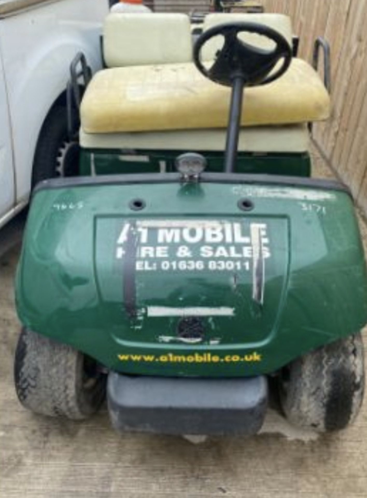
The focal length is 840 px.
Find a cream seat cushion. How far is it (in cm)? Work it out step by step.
Pixel: (196, 100)
Opposite edges: (82, 102), (327, 98)
Apparent span = √((327 - 82)² + (102 - 98)²) = 245 px
Physical span ≈ 93.0 cm
Depth = focal length · physical span / apparent span = 840 · 93.0 / 245 = 318.9 cm
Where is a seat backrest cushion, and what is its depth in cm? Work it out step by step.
Pixel: (146, 39)
Opposite edges: (103, 41), (191, 37)
Apparent span = √((191 - 103)² + (41 - 37)²) = 88 px
Physical span ≈ 39.3 cm
Depth = focal length · physical span / apparent span = 840 · 39.3 / 88 = 375.1 cm
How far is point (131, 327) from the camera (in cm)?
256.1
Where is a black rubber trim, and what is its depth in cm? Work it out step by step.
Pixel: (202, 180)
Opposite edges: (41, 182), (349, 190)
Apparent span = √((349 - 41)² + (190 - 182)²) = 308 px
Physical span ≈ 100.3 cm
Depth = focal length · physical span / apparent span = 840 · 100.3 / 308 = 273.5 cm
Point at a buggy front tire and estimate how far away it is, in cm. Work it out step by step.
Pixel: (325, 386)
Opposite edges: (293, 423), (362, 340)
Apparent span = √((362 - 293)² + (423 - 340)²) = 108 px
Physical span ≈ 35.9 cm
Depth = focal length · physical span / apparent span = 840 · 35.9 / 108 = 279.2 cm
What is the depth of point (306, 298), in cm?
254.0
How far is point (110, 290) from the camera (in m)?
2.54
